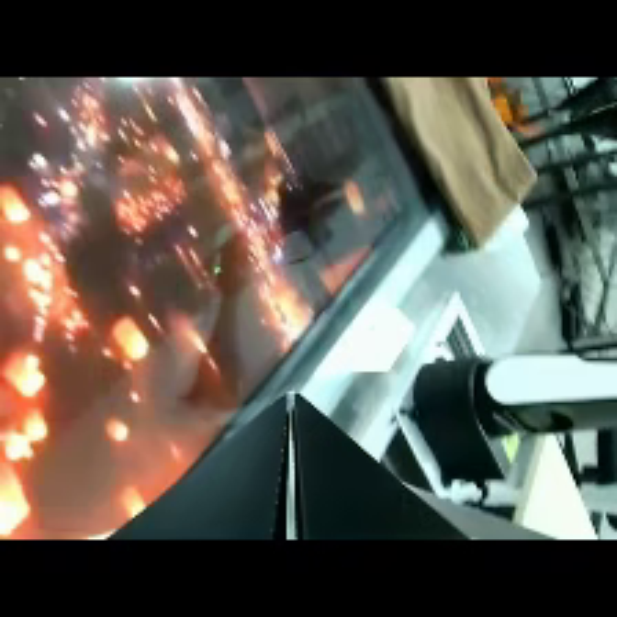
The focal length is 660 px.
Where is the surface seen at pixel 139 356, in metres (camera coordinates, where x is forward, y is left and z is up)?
(0.482, 0.108, -0.028)

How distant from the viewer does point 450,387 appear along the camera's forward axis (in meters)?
0.708

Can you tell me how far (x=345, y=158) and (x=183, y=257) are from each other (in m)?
0.292

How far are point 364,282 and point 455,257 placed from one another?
244mm

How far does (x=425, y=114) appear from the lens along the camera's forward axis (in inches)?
35.51

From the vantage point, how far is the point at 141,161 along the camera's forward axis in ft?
1.678

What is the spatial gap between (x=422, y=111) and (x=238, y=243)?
441 millimetres

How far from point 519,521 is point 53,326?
0.654 meters

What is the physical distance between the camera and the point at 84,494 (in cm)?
42.8

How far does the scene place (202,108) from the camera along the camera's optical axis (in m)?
0.575

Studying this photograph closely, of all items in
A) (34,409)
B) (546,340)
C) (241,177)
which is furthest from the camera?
(546,340)

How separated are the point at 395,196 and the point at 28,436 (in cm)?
55.4

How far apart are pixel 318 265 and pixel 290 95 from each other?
179 mm

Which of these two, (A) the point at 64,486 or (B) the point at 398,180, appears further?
(B) the point at 398,180

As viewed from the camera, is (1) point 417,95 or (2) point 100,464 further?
(1) point 417,95

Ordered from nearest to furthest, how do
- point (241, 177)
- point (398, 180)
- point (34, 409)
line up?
point (34, 409), point (241, 177), point (398, 180)

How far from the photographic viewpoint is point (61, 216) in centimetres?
45.0

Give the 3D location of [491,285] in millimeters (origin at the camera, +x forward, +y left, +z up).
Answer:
(1008, -311, 52)

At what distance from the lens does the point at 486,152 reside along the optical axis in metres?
0.960

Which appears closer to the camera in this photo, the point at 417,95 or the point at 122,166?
the point at 122,166

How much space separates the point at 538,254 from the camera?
3.066 meters

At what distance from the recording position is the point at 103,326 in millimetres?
463

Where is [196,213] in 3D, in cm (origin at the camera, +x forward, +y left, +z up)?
(55.1, 7.5, 8.8)
